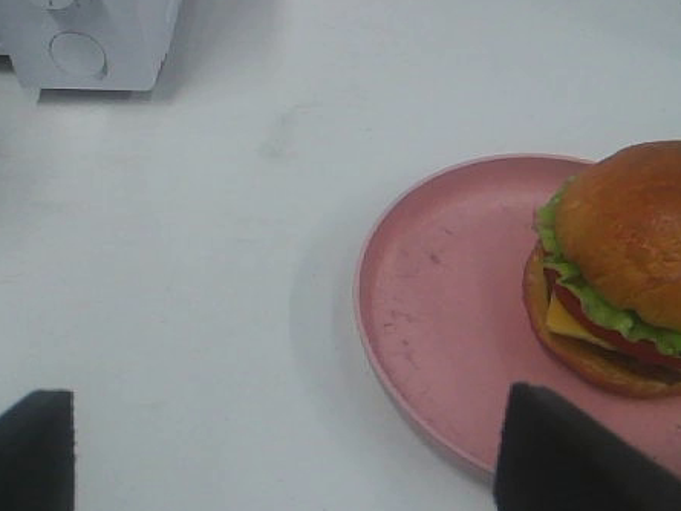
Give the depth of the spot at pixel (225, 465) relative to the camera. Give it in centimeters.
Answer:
Around 36.4 centimeters.
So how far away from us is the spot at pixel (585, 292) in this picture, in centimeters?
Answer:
Maybe 35.8 centimeters.
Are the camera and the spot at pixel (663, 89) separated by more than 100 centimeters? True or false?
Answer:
False.
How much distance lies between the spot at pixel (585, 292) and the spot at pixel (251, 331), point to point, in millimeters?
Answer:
approx 170 millimeters
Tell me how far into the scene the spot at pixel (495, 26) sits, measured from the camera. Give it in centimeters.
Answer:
Around 59.2 centimeters.
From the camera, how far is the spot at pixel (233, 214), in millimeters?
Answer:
464 millimeters from the camera.
